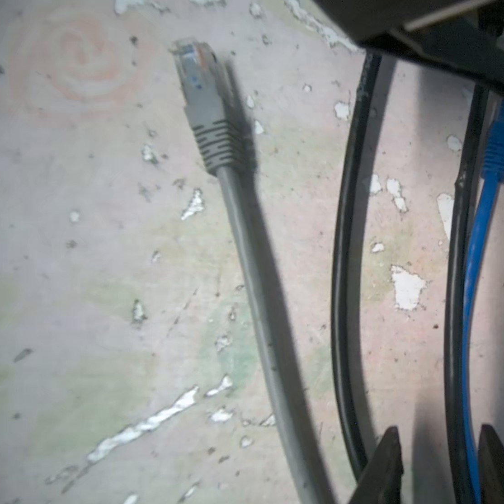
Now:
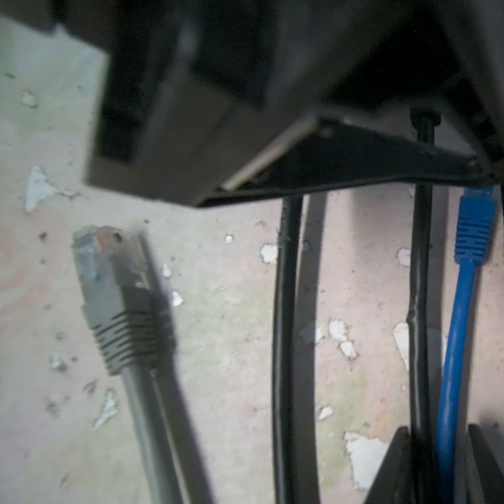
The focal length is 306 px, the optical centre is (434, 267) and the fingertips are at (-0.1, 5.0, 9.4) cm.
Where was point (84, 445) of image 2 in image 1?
[174, 229]
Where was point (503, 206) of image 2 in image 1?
out of view
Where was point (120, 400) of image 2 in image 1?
[208, 199]
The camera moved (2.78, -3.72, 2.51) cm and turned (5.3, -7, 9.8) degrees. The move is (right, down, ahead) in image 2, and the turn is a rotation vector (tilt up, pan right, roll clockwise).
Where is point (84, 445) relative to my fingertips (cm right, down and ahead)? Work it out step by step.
Same point in image 1: (174, 229)
Lens distortion: small, but non-square pixels can throw off triangulation
Depth by eye ≈ 9.1 cm
Right of the camera ≈ -10.5 cm
Down from the camera ≈ 4.9 cm
Offset = (right, down, depth) - fingertips = (-10.5, 4.9, 9.1) - (-0.1, 5.0, 9.4) = (-10.4, -0.1, -0.3) cm
Is that point where the fingertips would close? no
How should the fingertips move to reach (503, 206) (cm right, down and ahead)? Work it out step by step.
Same point in image 1: out of view, so can't triangulate
Depth by eye ≈ 11.1 cm
Right of the camera = (x - centre x) * depth / focal length = (503 - 434) * 11.1 / 306 = 2.5 cm
Down from the camera = (y - centre y) * depth / focal length = (206 - 267) * 11.1 / 306 = -2.2 cm
Offset = (right, down, depth) - fingertips = (2.5, -2.2, 11.1) - (-0.1, 5.0, 9.4) = (2.6, -7.2, 1.7) cm
Is that point where the fingertips would close? no
